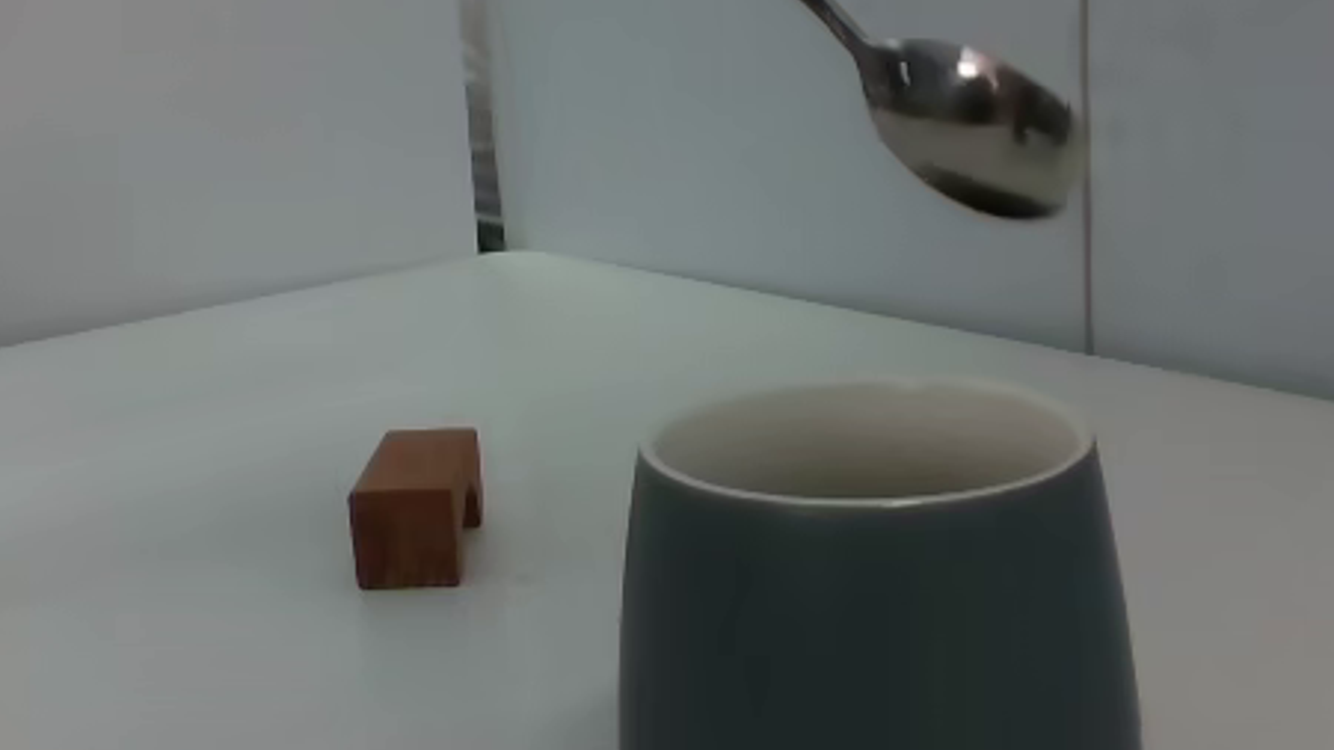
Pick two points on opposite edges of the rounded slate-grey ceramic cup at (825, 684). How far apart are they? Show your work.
Actual size ≈ 8.8 cm
Edge pixels: (621, 684), (1133, 684)
Size in pixels = 1133 - 621 = 512 px
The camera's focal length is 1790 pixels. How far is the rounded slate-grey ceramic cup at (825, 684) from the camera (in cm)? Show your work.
Depth = focal length · actual size / size in pixels = 1790 · 8.8 / 512 = 30.8 cm
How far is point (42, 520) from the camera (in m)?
0.604
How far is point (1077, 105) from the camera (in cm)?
68.8
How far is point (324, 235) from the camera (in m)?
0.971
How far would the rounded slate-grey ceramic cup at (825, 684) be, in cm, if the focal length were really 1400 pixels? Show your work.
Depth = focal length · actual size / size in pixels = 1400 · 8.8 / 512 = 24.1 cm
